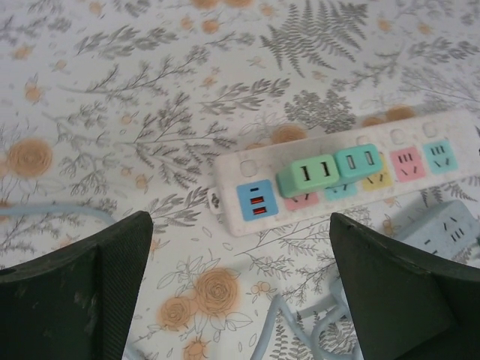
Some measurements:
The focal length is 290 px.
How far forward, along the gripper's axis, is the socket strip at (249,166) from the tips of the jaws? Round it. About 11 cm
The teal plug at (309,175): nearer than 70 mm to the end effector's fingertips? No
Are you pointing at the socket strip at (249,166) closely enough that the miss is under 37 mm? No
